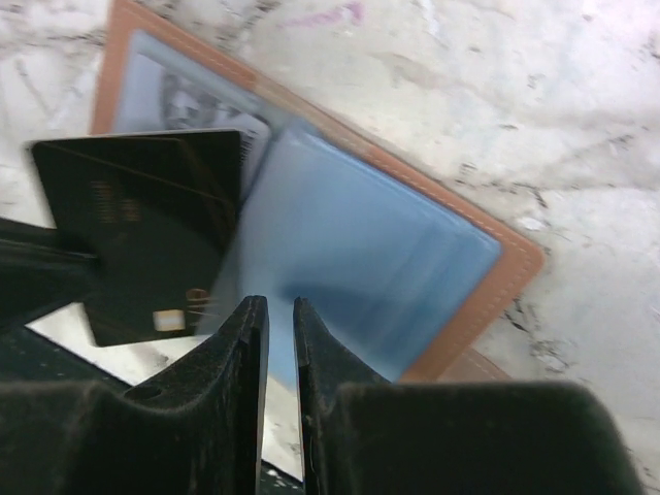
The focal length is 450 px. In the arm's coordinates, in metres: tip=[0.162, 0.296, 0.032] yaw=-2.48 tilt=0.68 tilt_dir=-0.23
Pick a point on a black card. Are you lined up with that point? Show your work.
Black card: at (142, 191)
Where the gripper would land if lowered straight down: (305, 284)
Gap right in the image ≈ -0.027 m
Gap up in the image ≈ 0.043 m
Image right, in the arm's axes = (cos(yaw), sin(yaw)) = (cos(-2.48), sin(-2.48)) = (-0.789, -0.614)
Image up, in the arm's axes = (-sin(yaw), cos(yaw)) = (0.614, -0.789)
Move = gap right · image right + gap up · image up = -0.027 · (-0.789, -0.614) + 0.043 · (0.614, -0.789) = (0.048, -0.017) m
New position = tip + move = (0.162, 0.296) + (0.048, -0.017) = (0.210, 0.279) m
Distance to move = √(0.048² + (-0.017)²) = 0.051 m
Lined up (within 0.02 m)? 0.051 ≥ 0.02, so no
